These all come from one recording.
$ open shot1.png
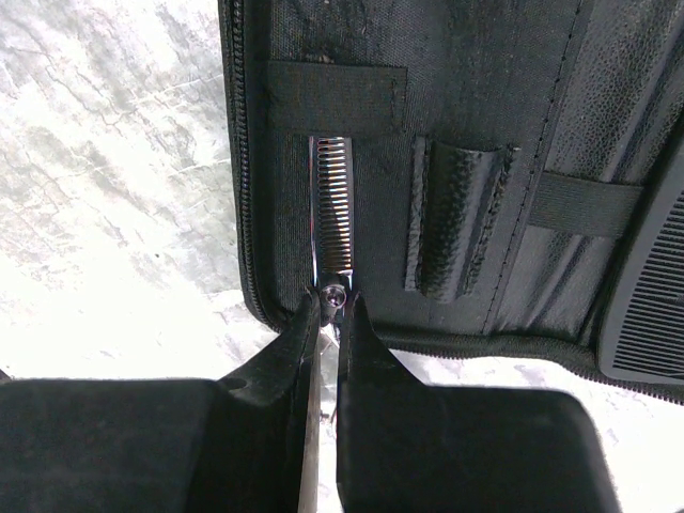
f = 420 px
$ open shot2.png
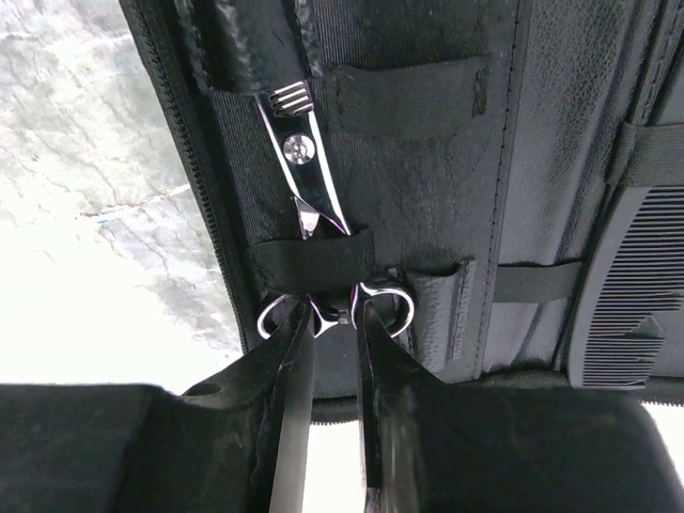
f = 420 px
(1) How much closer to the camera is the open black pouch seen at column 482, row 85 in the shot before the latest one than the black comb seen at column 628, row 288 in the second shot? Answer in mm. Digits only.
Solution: 43
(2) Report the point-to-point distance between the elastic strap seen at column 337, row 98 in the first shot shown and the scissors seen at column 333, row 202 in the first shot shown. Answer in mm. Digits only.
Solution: 32
